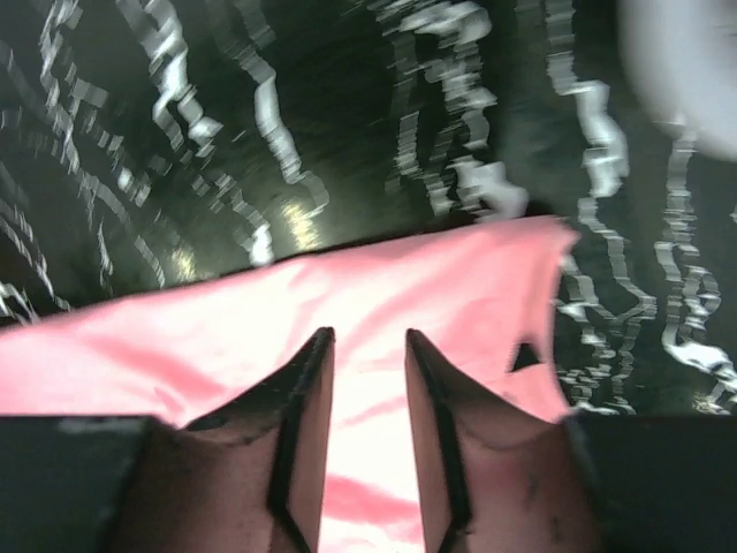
[request] Say whether point x=504, y=120 is located less than 41 cm from the camera that shot this. Return a boolean.
[reply] true
[request] If I drew a straight line from point x=504, y=120 to point x=358, y=76, how long would it be? A rough figure will do.
[reply] around 7 cm
[request] Q: distance between point x=418, y=60 and point x=68, y=269? A rough figure will do.
[reply] around 24 cm
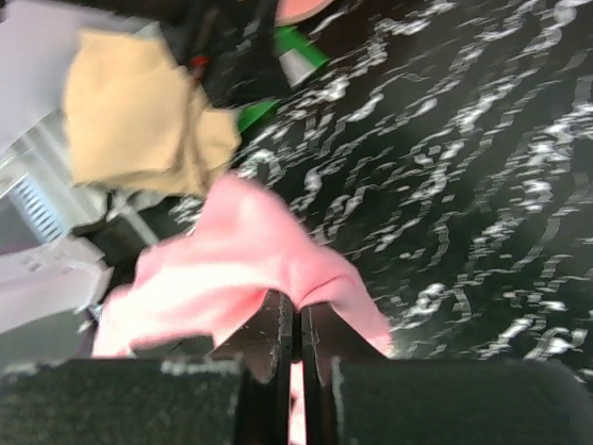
[request] Say whether point x=146, y=145 is located less than 70 cm from the camera that shot this. Return a boolean.
[reply] true
[request] If I drew a straight line from point x=146, y=145 to point x=104, y=225, how long would it be? A rough figure will do.
[reply] around 12 cm
[request] Q: distance between point x=560, y=181 and point x=590, y=45? A rough figure will do.
[reply] around 20 cm
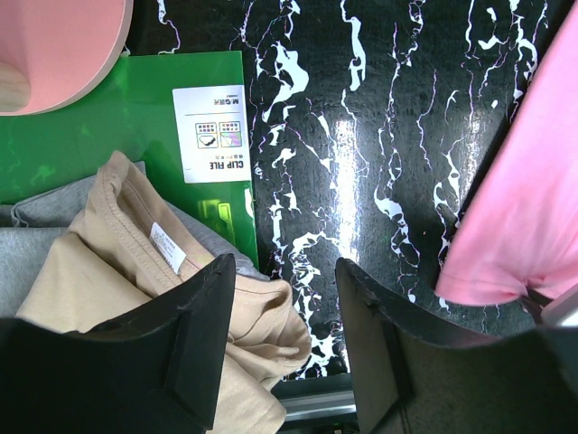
[request] Say whether point x=168, y=251 is located less than 50 cm from the camera that shot this. Return a boolean.
[reply] true
[request] If I drew a straight line from point x=404, y=125 to point x=168, y=251, how long would it be? A rough figure will do.
[reply] around 21 cm
[request] Q: distance between point x=533, y=268 and point x=209, y=189? A rough figure will do.
[reply] around 31 cm
